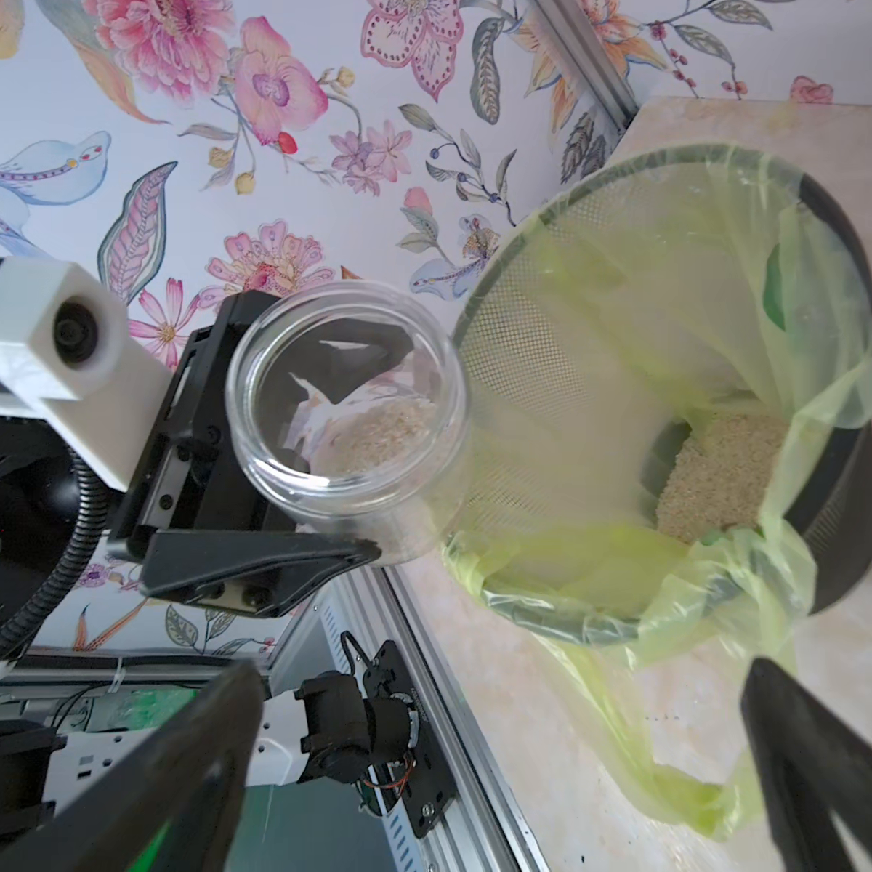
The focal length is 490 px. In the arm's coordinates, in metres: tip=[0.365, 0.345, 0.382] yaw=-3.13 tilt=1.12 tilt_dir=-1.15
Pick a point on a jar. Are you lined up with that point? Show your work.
Jar: pixel (320, 397)
Where the gripper would land if lowered vertically: (837, 710)
Offset right in the picture ~ -0.087 m
Offset up in the picture ~ 0.095 m
Picture right, in the arm's axes = (cos(yaw), sin(yaw)) = (cos(-3.13), sin(-3.13)) = (-1.000, -0.012)
Picture up, in the arm's axes = (-sin(yaw), cos(yaw)) = (0.012, -1.000)
Move = offset right * picture right + offset up * picture up = -0.087 * (-1.000, -0.012) + 0.095 * (0.012, -1.000) = (0.088, -0.094) m
Goal = tip + move = (0.365, 0.345) + (0.088, -0.094) = (0.453, 0.251) m
Length of the move = sqrt(0.088**2 + (-0.094)**2) = 0.129 m
Lined up (within 0.02 m)? 0.129 >= 0.02, so no
